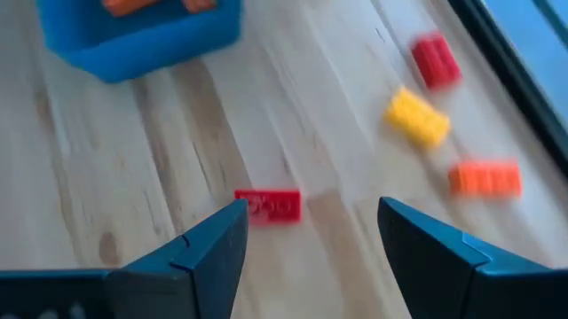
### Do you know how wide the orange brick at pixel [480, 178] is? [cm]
3.6cm

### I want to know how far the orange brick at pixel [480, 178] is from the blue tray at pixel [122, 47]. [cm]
37.7cm

